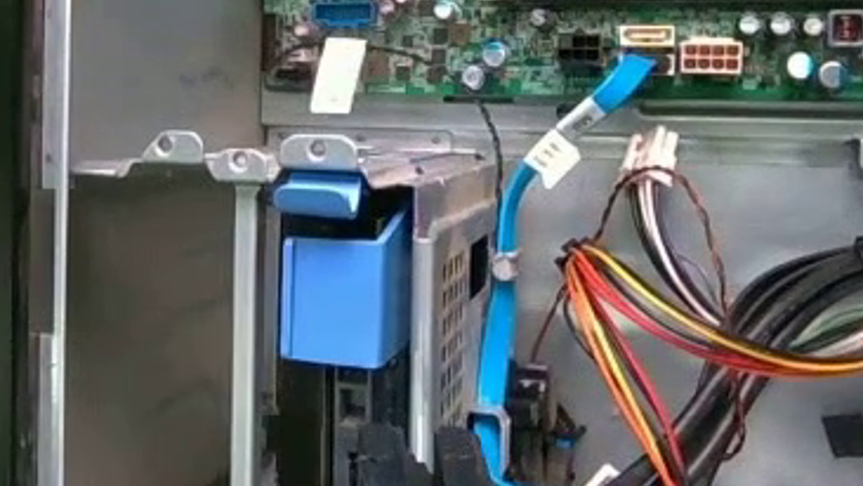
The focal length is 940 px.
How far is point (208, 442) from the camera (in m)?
0.322
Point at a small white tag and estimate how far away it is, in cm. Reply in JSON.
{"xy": [338, 69], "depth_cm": 28.5}
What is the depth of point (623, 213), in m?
0.324
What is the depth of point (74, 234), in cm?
24.9
